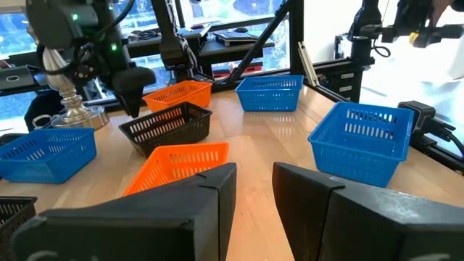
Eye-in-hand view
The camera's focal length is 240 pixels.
Camera view: the blue basket at (358, 138) left or right of the gripper? Use a full sentence.
Answer: Relative to the end effector, the blue basket at (358, 138) falls on the right.
Left or right: which way must the jaws travel to line up with the black basket at (170, 122)? Use a full sentence.
Answer: With respect to the fingers, the black basket at (170, 122) is located on the left.
Tell me how far into the scene the black basket at (170, 122) sits, measured from the camera. Use a full sentence.
Answer: Relative to the camera, the black basket at (170, 122) sits at a depth of 52.0 centimeters.
